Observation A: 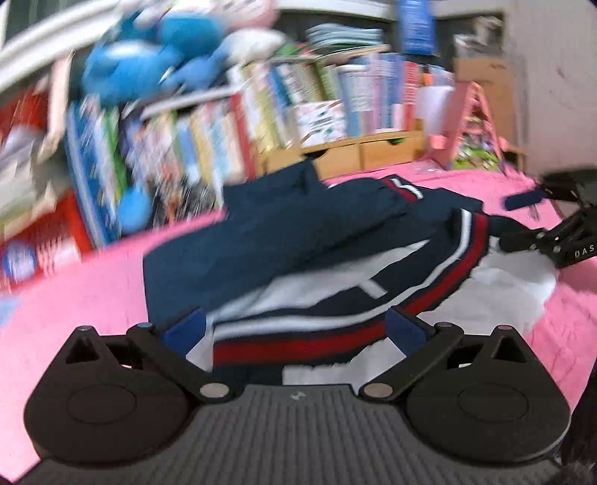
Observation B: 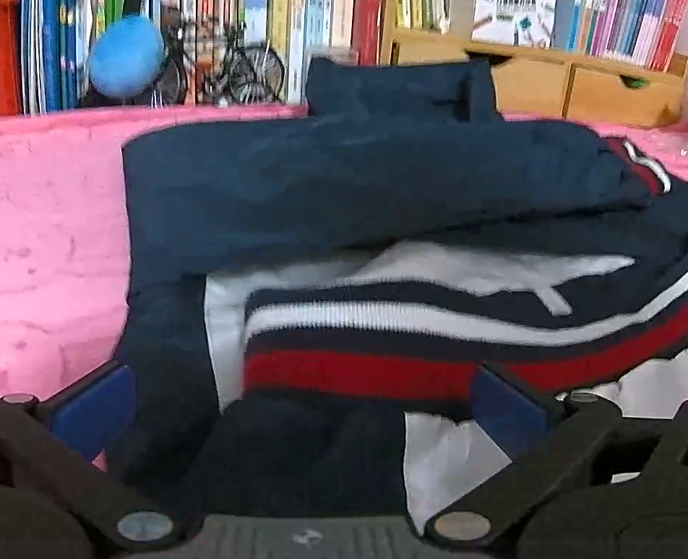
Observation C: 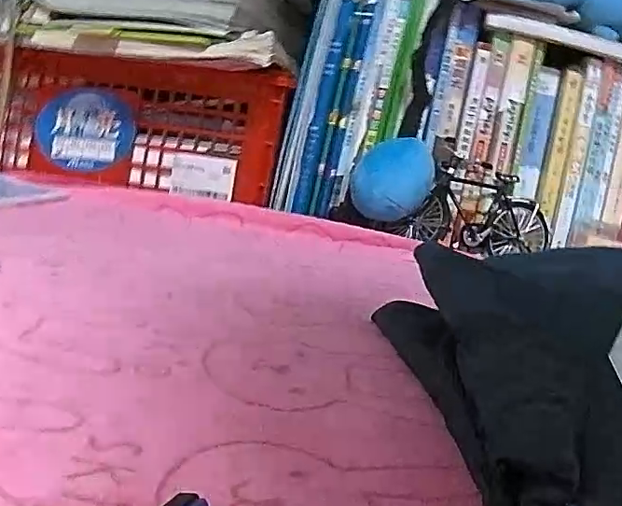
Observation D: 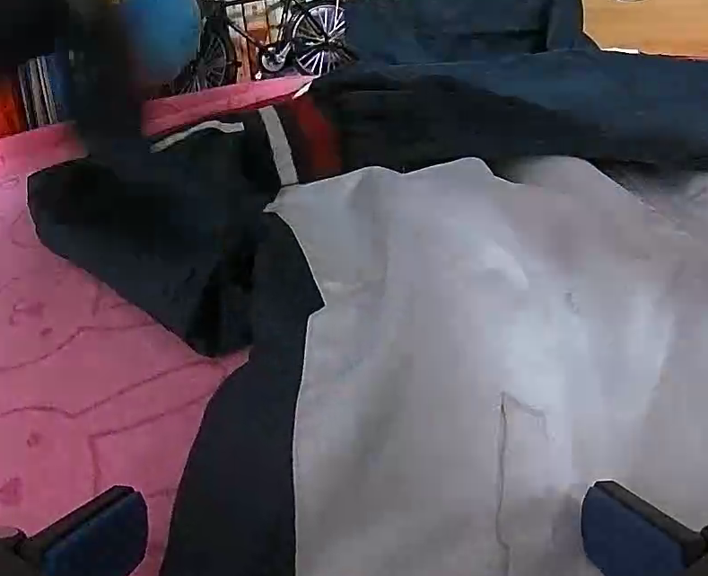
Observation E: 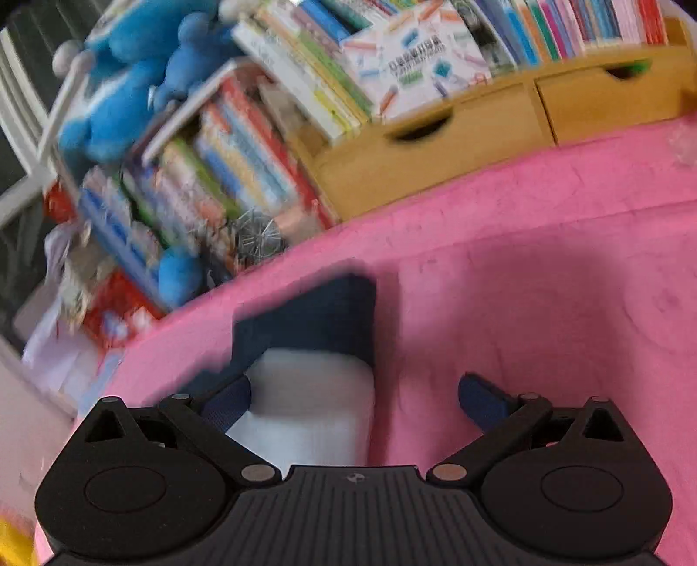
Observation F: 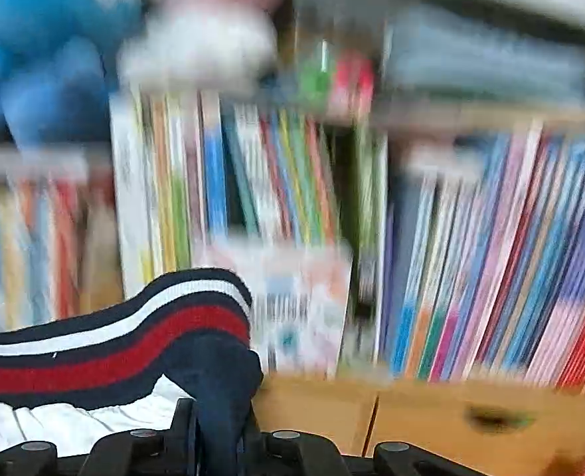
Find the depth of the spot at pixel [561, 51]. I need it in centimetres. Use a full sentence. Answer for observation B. Along the camera's viewing axis, the spot at pixel [561, 51] is 56.9 centimetres out.
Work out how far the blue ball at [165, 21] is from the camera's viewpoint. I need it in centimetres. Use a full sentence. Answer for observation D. In camera coordinates, the blue ball at [165, 21] has a depth of 41.5 centimetres.
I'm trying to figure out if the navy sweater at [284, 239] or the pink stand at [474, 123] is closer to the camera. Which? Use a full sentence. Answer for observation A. Between the navy sweater at [284, 239] and the pink stand at [474, 123], the one closer to the camera is the navy sweater.
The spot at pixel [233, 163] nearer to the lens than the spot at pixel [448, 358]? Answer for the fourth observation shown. No
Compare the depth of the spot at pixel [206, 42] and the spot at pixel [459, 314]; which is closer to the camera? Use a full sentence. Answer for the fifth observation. For the spot at pixel [206, 42] versus the spot at pixel [459, 314], closer to the camera is the spot at pixel [459, 314].
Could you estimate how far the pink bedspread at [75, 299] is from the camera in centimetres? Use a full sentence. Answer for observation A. The distance between the lens and the pink bedspread at [75, 299] is 30.6 centimetres.
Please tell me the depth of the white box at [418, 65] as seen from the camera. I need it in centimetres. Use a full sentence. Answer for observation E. The distance between the lens and the white box at [418, 65] is 23.2 centimetres.
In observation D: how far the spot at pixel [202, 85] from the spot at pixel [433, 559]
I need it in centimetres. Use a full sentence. The spot at pixel [433, 559] lies at a distance from the spot at pixel [202, 85] of about 41.5 centimetres.
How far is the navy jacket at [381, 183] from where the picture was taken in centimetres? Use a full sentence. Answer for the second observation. The scene depth at the navy jacket at [381, 183] is 30.1 centimetres.
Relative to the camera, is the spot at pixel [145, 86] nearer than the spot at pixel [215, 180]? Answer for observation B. No
